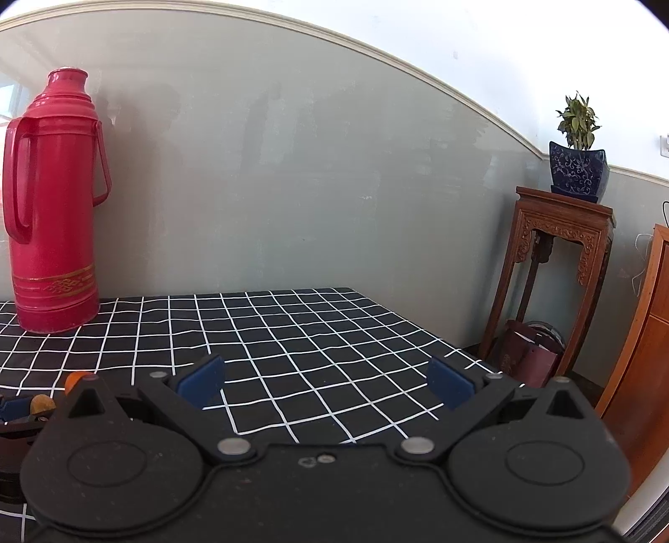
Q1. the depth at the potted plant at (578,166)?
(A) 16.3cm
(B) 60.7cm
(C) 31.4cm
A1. B

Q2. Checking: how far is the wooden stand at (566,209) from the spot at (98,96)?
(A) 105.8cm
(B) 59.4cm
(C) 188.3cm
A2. A

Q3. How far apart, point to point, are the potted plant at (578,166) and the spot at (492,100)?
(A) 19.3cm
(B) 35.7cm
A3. B

